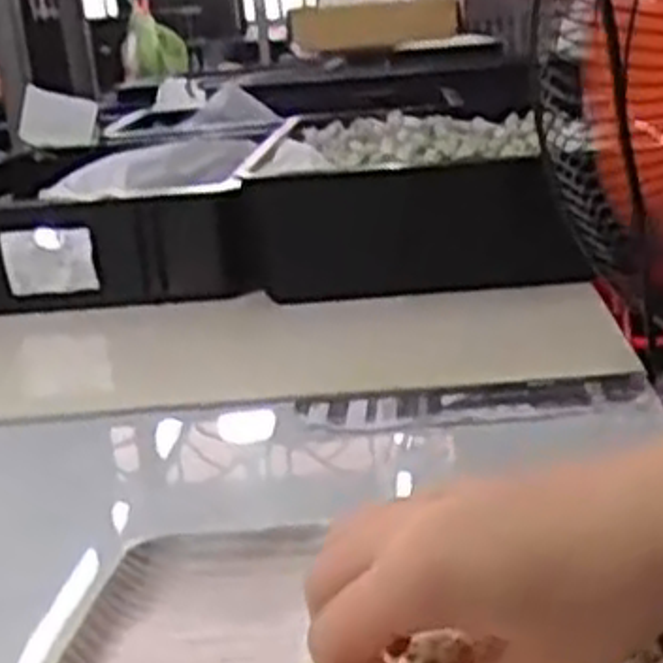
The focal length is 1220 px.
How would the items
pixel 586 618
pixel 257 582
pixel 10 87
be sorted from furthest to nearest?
pixel 10 87 > pixel 257 582 > pixel 586 618

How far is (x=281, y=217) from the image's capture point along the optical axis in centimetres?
93.4

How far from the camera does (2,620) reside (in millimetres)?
496

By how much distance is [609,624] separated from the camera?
1.020 ft

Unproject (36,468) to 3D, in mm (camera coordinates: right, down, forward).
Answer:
(-158, 74, 669)

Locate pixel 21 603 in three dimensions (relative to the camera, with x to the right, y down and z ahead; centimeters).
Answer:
(-12.8, 11.3, 51.0)

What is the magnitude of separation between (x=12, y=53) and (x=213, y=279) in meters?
0.52

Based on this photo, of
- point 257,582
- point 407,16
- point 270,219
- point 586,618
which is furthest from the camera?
point 407,16

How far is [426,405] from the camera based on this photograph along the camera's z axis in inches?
27.46

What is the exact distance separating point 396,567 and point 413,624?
16 mm

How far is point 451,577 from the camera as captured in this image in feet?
1.03

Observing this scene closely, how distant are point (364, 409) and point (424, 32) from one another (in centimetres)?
223.1

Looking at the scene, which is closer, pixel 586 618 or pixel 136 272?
pixel 586 618

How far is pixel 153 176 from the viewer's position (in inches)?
42.97

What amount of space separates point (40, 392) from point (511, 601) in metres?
0.73

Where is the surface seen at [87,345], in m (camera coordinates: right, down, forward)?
(-0.188, 0.012, 0.973)

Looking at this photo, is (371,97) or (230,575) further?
(371,97)

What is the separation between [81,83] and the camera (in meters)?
1.57

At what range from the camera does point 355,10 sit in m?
2.79

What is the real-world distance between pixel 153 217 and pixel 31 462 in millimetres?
324

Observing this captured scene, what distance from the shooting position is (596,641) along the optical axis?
1.023 ft

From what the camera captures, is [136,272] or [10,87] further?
[10,87]

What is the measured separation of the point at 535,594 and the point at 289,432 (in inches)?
15.26
